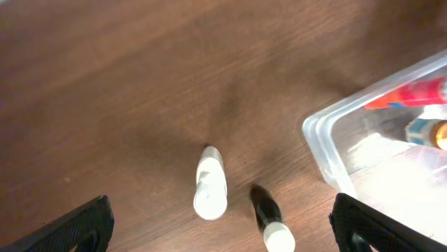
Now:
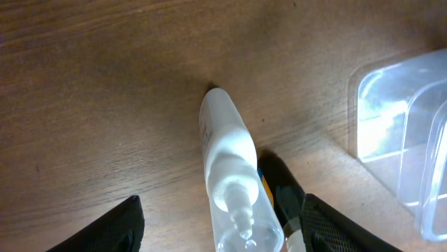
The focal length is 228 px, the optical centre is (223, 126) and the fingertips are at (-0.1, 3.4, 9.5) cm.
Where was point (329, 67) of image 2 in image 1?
[279, 121]
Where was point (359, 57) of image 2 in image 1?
[296, 111]
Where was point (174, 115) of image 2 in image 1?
[187, 168]
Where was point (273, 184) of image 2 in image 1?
[256, 205]
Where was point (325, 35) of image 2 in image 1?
[269, 103]
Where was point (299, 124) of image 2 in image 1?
[272, 162]
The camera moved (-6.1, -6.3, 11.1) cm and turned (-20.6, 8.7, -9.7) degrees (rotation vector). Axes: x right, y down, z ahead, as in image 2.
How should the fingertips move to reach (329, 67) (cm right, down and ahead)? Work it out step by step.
Same point in image 1: (279, 121)
Lens distortion: small
Without the rotation = (279, 121) rotated by (20.6, -8.7, 9.7) degrees = (253, 43)
Parallax in x = 253 - 329 = -76 px
Pixels from centre = 253 - 223 = 30 px
Depth = (focal length * move right - pixels from centre * move ahead) / parallax = (228 * (-6.1) - 30 * 11.1) / (-76) = (-1390.8 - 333) / (-76) = -1723.8 / (-76) = 22.7 cm
Right of the camera = (x - centre x) * depth / focal length = (329 - 223) * 22.7 / 228 = 10.6 cm
Down from the camera = (y - centre y) * depth / focal length = (67 - 126) * 22.7 / 228 = -5.9 cm
From the fingertips = (right, down, depth) - fingertips = (10.6, -5.9, 22.7) - (-0.1, 3.4, 9.5) = (10.7, -9.3, 13.2) cm
If I closed now, would that point be between the fingertips? no
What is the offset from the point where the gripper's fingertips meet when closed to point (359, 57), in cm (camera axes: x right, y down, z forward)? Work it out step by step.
Same point in image 1: (296, 111)
Lens distortion: small
Without the rotation = (296, 111) rotated by (20.6, -8.7, 9.7) degrees = (272, 36)
Parallax in x = 272 - 359 = -87 px
Pixels from centre = 272 - 223 = 49 px
Depth = (focal length * move right - pixels from centre * move ahead) / parallax = (228 * (-6.1) - 49 * 11.1) / (-87) = (-1390.8 - 543.9) / (-87) = -1934.7 / (-87) = 22.2 cm
Right of the camera: about 13.4 cm
Down from the camera: about -6.8 cm
From the fingertips = (right, down, depth) - fingertips = (13.4, -6.8, 22.2) - (-0.1, 3.4, 9.5) = (13.5, -10.2, 12.7) cm
If I closed now, would that point be between the fingertips? no
